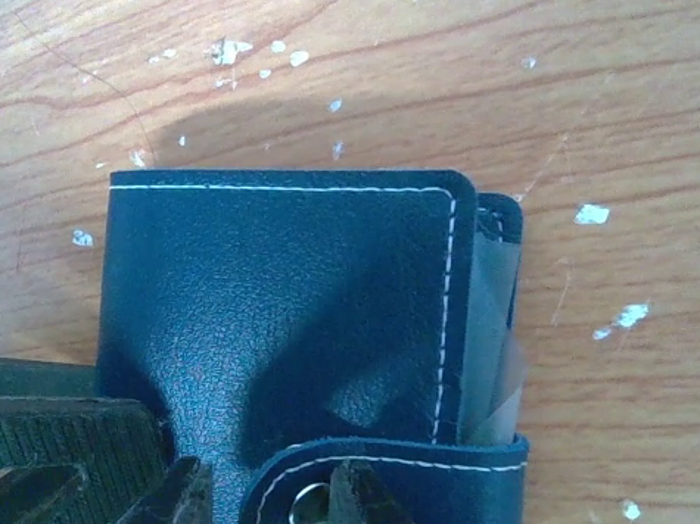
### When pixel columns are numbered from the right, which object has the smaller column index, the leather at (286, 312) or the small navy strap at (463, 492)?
The small navy strap

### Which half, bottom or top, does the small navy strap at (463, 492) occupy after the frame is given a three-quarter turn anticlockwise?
Bottom

